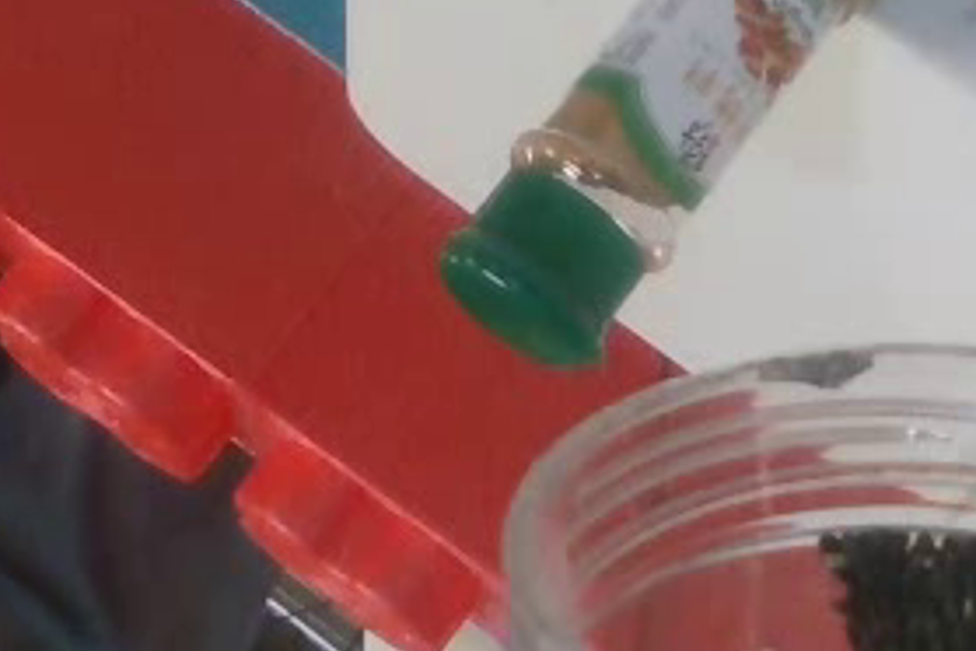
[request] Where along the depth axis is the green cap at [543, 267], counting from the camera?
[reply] Approximately 39.1 centimetres.
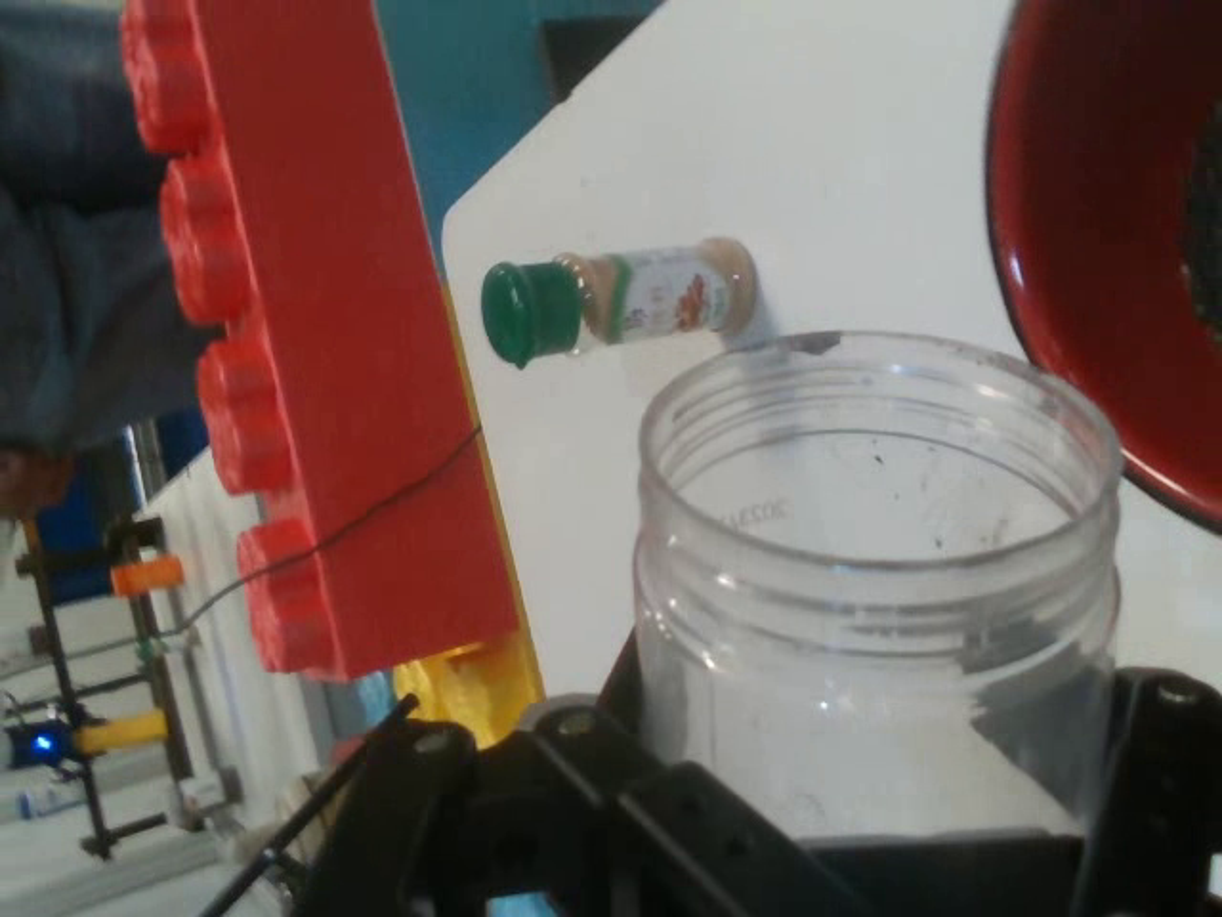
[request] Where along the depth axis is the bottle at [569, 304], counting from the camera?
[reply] Approximately 40.4 centimetres.
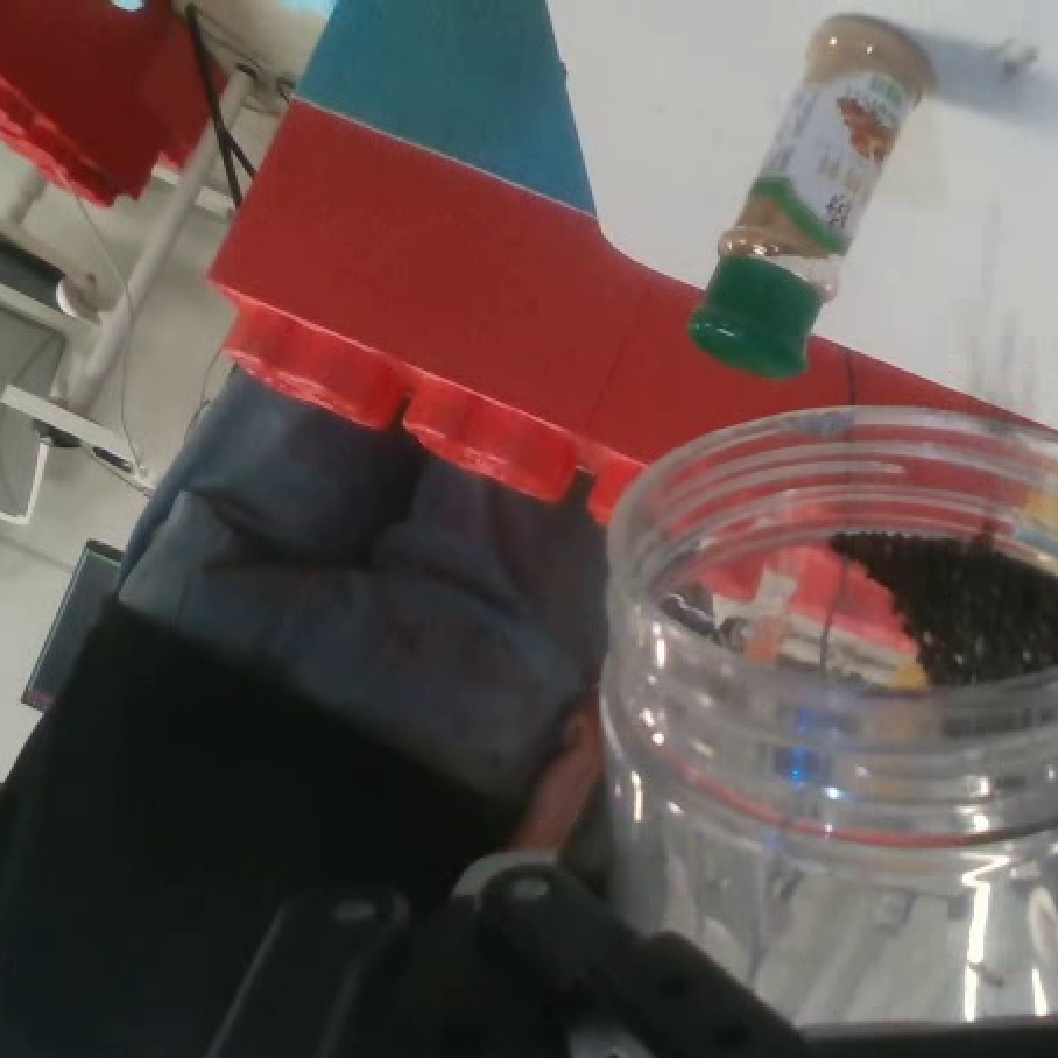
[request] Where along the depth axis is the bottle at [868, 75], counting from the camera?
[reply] Approximately 40.3 centimetres.
